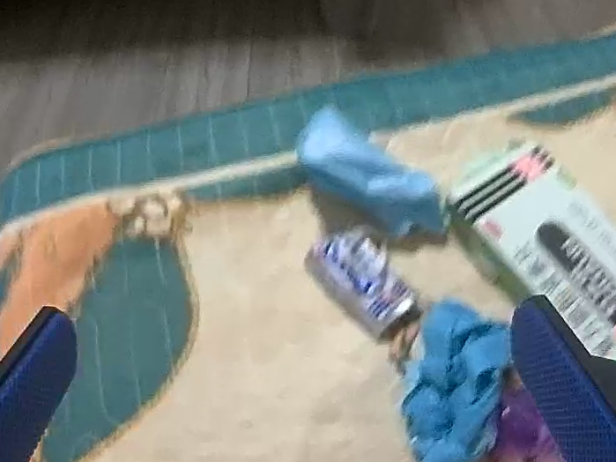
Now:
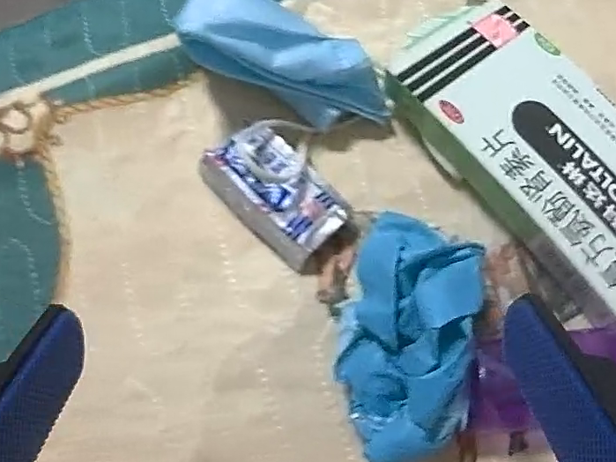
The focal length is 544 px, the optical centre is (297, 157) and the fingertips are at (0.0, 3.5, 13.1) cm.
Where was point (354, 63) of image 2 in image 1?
[426, 191]
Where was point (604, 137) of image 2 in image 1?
[604, 248]
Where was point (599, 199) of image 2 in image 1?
[597, 294]
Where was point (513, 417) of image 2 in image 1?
[527, 448]
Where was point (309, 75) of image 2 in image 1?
[393, 198]
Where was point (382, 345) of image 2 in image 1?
[437, 388]
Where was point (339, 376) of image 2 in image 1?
[404, 412]
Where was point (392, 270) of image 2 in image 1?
[447, 337]
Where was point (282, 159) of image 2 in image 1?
[369, 257]
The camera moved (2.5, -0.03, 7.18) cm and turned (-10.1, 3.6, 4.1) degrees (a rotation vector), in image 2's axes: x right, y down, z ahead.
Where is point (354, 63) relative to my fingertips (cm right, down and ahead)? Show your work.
Same point in image 1: (426, 191)
Lens distortion: small
Corrected for the turn = (426, 191) rotated by (10.1, -3.6, -4.1) degrees = (390, 87)
Disparity in x = 390 - 354 = 36 px
Pixels from centre = 390 - 297 = 93 px
Depth = (focal length · move right - pixels from centre · move ahead) / disparity = (544 · 2.5 - 93 · 7.18) / 36 = (1360 - 667.74) / 36 = 692.26 / 36 = 19.2 cm
Right of the camera = (x - centre x) · depth / focal length = (354 - 297) · 19.2 / 544 = 2.0 cm
Down from the camera = (y - centre y) · depth / focal length = (63 - 157) · 19.2 / 544 = -3.3 cm
Offset = (right, down, depth) - fingertips = (2.0, -3.3, 19.2) - (0.0, 3.5, 13.1) = (2.0, -6.8, 6.1) cm
Between the fingers? no
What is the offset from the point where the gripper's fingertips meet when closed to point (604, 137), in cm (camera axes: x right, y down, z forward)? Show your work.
Same point in image 1: (604, 248)
Lens distortion: too large to triangulate
Estimated depth ≈ 18.0 cm
Right of the camera ≈ 11.5 cm
Down from the camera ≈ -0.8 cm
Offset = (right, down, depth) - fingertips = (11.5, -0.8, 18.0) - (0.0, 3.5, 13.1) = (11.5, -4.3, 4.9) cm
Between the fingers? no
